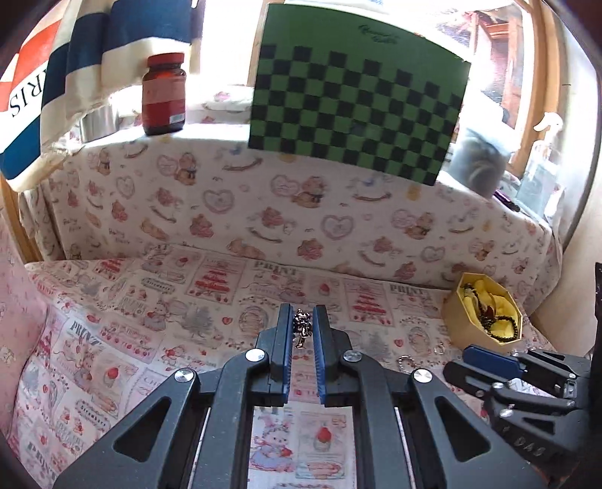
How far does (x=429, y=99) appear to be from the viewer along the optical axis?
5.36 inches

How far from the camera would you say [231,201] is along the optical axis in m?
0.236

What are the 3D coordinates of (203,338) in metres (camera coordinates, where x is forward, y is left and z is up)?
(0.187, 0.088, -0.080)

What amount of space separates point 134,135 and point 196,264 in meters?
0.187

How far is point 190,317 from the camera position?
0.202 metres

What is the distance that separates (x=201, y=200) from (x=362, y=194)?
17.4 cm

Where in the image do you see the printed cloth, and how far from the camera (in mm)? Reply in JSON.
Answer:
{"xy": [151, 312], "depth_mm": 194}

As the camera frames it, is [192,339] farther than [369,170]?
No

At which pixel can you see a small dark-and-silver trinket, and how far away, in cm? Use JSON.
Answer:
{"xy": [302, 328], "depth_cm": 11.4}

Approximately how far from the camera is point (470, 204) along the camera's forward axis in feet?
0.712

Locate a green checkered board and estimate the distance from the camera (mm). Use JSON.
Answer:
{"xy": [358, 102], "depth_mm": 147}

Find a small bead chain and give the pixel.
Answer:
(405, 363)

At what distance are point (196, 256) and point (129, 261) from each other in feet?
0.369

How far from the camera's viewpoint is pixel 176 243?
0.275 meters

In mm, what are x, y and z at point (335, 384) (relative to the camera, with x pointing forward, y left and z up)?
(68, -12, -45)

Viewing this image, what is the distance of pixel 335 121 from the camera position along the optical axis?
16.0 cm

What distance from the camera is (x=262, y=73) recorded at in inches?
5.35

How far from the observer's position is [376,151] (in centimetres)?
17.4

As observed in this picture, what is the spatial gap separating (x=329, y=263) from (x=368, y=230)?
0.065 m

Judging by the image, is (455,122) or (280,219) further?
(280,219)

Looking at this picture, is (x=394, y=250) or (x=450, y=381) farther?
(x=394, y=250)

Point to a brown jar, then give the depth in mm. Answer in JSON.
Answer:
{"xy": [164, 94], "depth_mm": 180}
